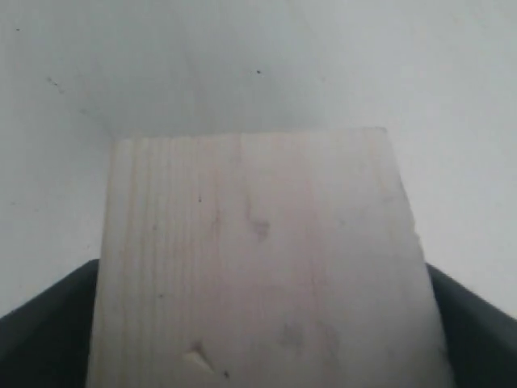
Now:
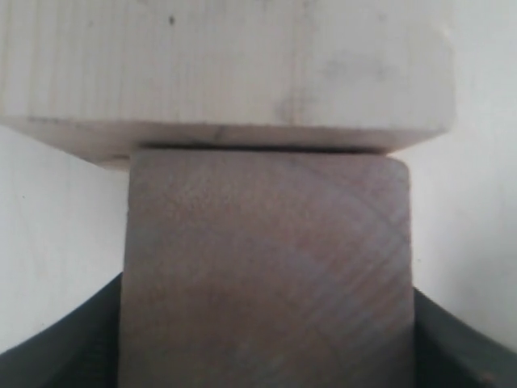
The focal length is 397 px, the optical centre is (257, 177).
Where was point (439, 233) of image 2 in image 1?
out of view
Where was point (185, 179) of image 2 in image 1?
out of view
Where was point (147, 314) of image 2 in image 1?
out of view
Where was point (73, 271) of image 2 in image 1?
out of view
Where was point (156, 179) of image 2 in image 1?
out of view
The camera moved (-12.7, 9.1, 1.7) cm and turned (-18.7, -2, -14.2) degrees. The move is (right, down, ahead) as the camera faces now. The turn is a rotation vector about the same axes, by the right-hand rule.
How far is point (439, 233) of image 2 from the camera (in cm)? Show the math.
Same point in image 1: out of view, so can't triangulate
Depth by eye: about 14.9 cm
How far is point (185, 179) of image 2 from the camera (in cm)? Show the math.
Same point in image 1: out of view, so can't triangulate
Depth by eye: about 6.9 cm
